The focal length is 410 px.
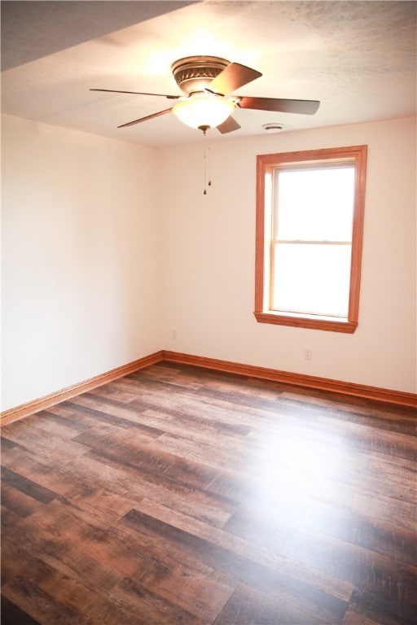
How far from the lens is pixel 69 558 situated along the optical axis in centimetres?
206

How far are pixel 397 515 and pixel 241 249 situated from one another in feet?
9.47

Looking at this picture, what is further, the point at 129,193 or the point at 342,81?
the point at 129,193

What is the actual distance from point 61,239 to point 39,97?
4.32 feet

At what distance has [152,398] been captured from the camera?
4.04 metres

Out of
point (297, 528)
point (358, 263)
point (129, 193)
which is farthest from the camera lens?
point (129, 193)

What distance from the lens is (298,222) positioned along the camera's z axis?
4219 millimetres

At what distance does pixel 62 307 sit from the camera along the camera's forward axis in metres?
3.92

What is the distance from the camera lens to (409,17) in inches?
67.2

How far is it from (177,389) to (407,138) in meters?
3.12

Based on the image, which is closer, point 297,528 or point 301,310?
point 297,528

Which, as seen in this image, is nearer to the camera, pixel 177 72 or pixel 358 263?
pixel 177 72

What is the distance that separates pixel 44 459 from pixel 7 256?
164 cm

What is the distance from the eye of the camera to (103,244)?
14.1 ft

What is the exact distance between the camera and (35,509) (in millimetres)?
2422

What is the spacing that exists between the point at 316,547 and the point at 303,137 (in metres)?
3.41

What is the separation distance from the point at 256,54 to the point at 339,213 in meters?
2.18

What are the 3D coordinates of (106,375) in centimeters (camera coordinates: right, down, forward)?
(-110, 68, 445)

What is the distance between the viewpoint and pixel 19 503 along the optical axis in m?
2.48

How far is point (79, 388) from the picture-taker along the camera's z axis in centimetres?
414

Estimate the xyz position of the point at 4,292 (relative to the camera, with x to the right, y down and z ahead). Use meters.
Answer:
(-1.68, -0.16, 3.39)

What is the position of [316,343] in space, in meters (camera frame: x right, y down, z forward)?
(1.10, 0.31, 4.21)

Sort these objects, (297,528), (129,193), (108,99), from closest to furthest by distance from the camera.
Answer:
(297,528) → (108,99) → (129,193)
